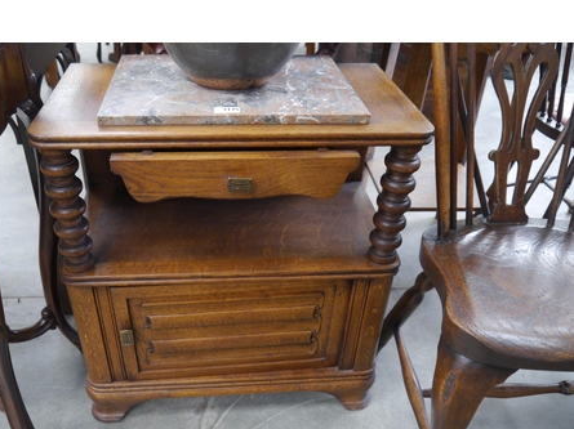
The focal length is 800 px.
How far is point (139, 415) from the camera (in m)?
1.734
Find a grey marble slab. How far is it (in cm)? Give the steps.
Position in the image: (208, 106)
Opposite edges: (107, 95), (363, 103)
Apparent size = sqrt((363 - 107)^2 + (103 - 95)^2) = 256 px
True size: about 43.3 cm
Distance from the camera = focal length * true size / apparent size = 800 * 43.3 / 256 = 135.3 cm
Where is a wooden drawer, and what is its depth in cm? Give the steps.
Position in the image: (232, 173)
Opposite edges: (116, 173), (359, 162)
Apparent size = sqrt((359 - 116)^2 + (173 - 162)^2) = 243 px
True size: about 40.2 cm
Distance from the camera = focal length * true size / apparent size = 800 * 40.2 / 243 = 132.3 cm
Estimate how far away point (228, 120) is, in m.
1.297
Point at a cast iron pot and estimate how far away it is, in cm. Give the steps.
Position in the image: (231, 62)
Opposite edges: (176, 62), (287, 62)
Apparent size = 287 - 176 = 111 px
True size: about 18.6 cm
Distance from the camera = focal length * true size / apparent size = 800 * 18.6 / 111 = 134.1 cm
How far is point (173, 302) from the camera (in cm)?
150.9
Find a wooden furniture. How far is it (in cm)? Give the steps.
Position in the image: (226, 246)
Opposite edges: (59, 242), (396, 246)
Apparent size = sqrt((396 - 59)^2 + (246 - 242)^2) = 337 px
True size: about 64.0 cm
Distance from the camera = focal length * true size / apparent size = 800 * 64.0 / 337 = 151.9 cm
